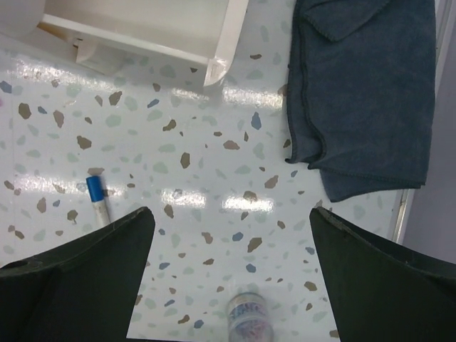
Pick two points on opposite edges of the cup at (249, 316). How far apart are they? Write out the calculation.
Actual size ≈ 5.7 cm
Edge pixels: (227, 318), (269, 316)
Size in the image = √((269 - 227)² + (318 - 316)²) = 42 px
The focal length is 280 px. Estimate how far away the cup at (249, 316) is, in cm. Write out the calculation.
Distance = focal length × actual size / size in the image = 280 × 5.7 / 42 = 38.0 cm
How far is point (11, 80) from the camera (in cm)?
33.0
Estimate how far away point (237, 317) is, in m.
0.359
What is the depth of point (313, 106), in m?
0.336
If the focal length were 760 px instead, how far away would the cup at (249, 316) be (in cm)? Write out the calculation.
Distance = focal length × actual size / size in the image = 760 × 5.7 / 42 = 103.1 cm
